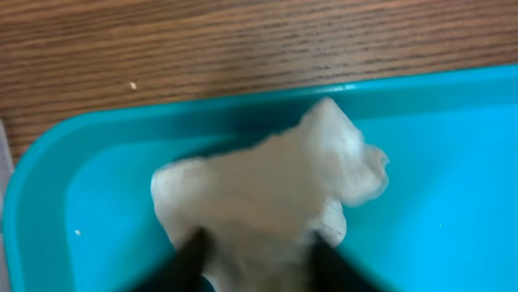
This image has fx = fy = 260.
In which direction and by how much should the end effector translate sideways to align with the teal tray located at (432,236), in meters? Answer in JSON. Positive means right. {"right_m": 0.076}
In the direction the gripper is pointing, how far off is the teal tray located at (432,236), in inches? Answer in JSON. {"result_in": 0.6}
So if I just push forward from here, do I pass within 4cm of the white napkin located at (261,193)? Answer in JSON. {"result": true}
